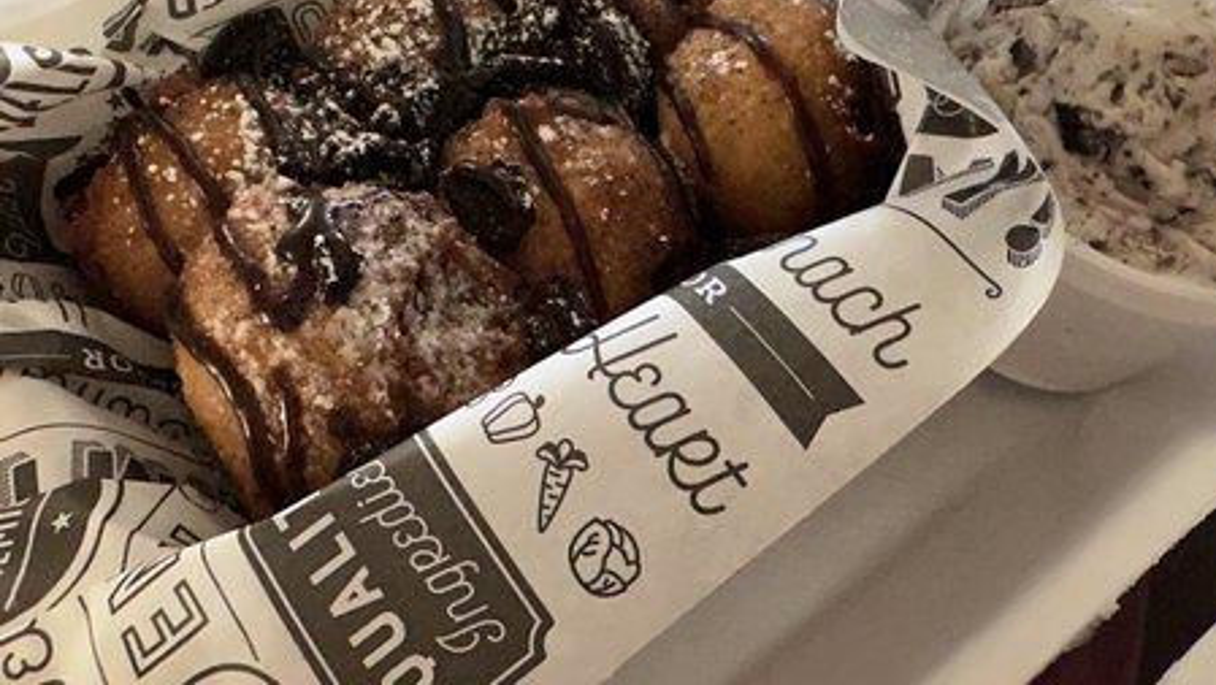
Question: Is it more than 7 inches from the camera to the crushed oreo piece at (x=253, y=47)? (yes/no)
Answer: Yes

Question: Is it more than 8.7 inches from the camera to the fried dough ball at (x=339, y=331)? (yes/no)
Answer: Yes

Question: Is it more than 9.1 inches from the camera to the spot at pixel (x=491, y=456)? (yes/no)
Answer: Yes

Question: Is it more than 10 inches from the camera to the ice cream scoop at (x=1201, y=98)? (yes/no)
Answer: Yes

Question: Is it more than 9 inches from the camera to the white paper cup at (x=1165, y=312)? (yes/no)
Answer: Yes

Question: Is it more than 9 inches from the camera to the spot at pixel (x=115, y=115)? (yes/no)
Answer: Yes

